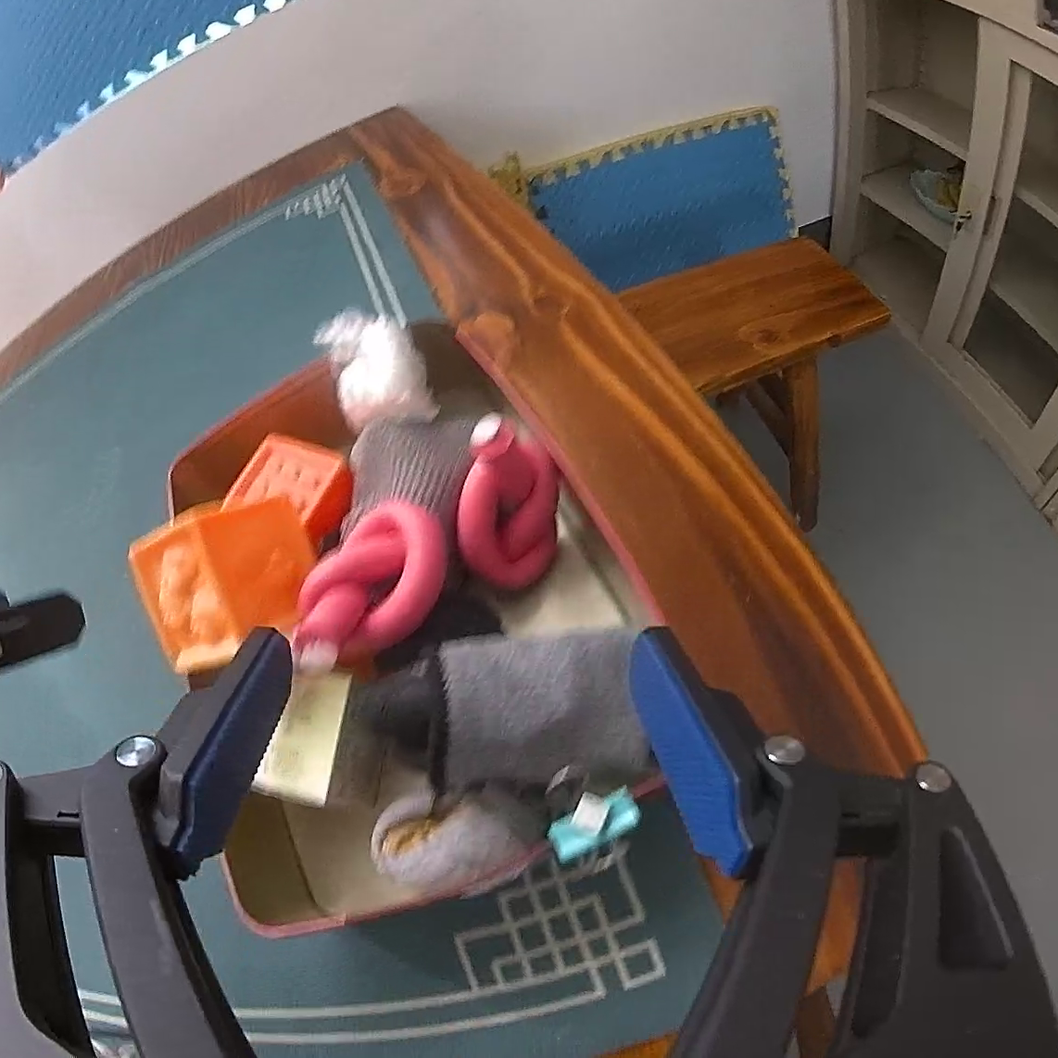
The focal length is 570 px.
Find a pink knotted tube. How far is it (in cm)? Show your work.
Location: (509, 499)
Endpoints: (460, 500), (557, 504)
Size in the image = √((557 − 460)² + (504 − 500)²) = 97 px
True size ≈ 3.9 cm
Distance = focal length × true size / size in the image = 570 × 3.9 / 97 = 22.9 cm
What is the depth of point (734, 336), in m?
0.679
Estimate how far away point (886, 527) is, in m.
0.865
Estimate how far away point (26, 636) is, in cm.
12.9
